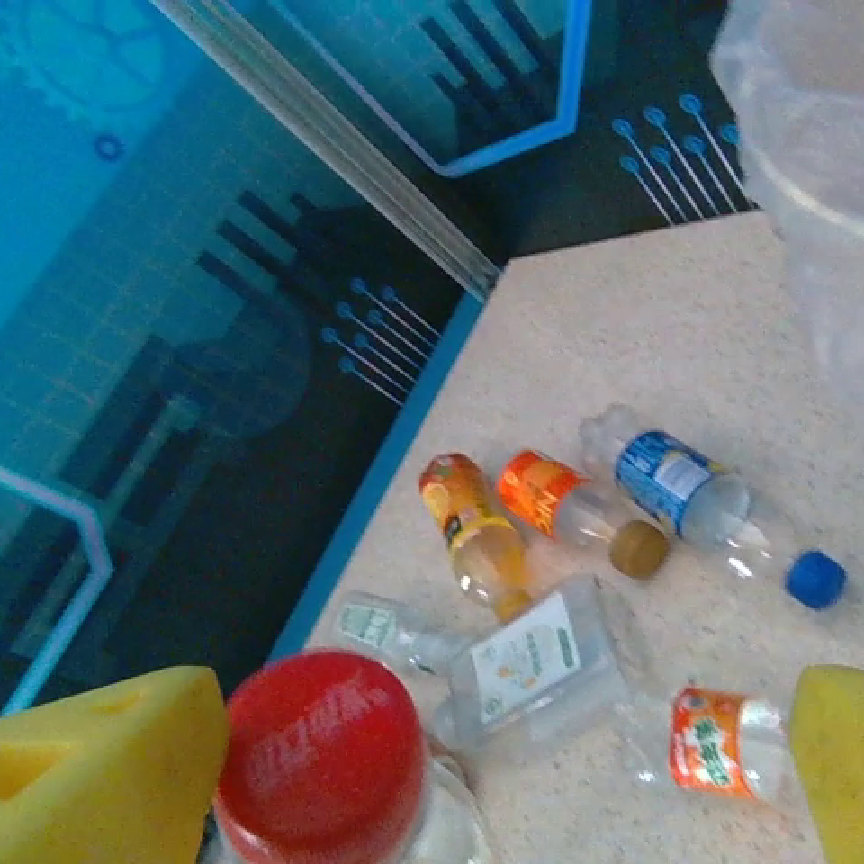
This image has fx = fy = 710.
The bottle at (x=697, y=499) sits 15.2 in from the gripper's fingertips.
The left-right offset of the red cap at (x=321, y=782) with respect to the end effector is 1.0 in left.
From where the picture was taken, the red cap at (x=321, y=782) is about 3.7 in away.
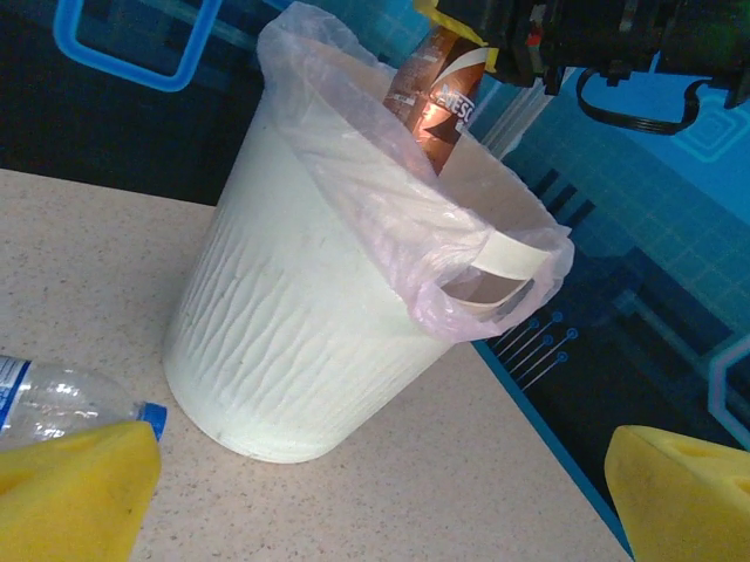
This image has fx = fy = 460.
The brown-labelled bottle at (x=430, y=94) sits 9.8 in from the gripper's fingertips.
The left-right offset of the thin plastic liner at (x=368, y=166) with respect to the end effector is 0.3 in left.
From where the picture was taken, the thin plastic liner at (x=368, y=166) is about 9.6 in away.
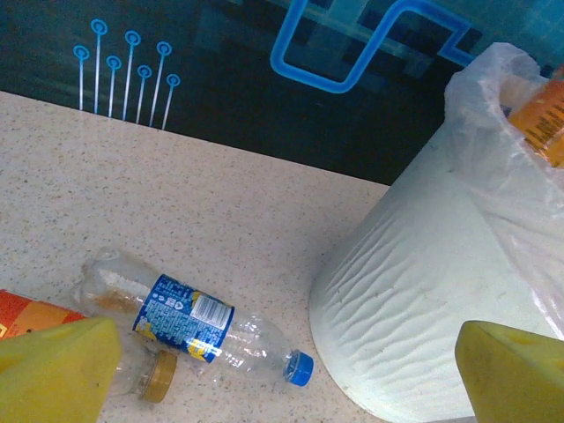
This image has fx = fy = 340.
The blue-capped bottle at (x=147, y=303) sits 9.4 in from the gripper's fingertips.
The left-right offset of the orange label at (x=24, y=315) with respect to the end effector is 7.6 in left.
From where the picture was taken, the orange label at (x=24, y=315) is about 9.8 in away.
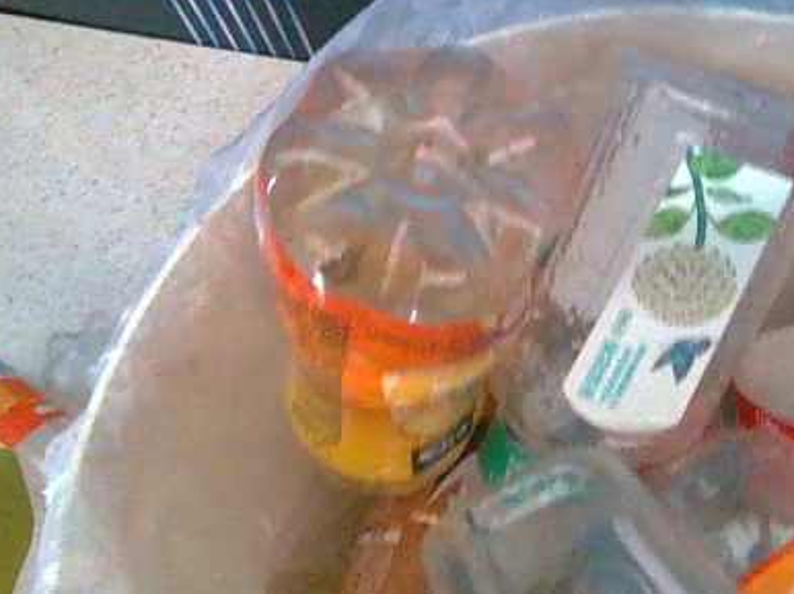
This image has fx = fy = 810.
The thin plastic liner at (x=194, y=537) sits 6.1 in from the gripper's fingertips.
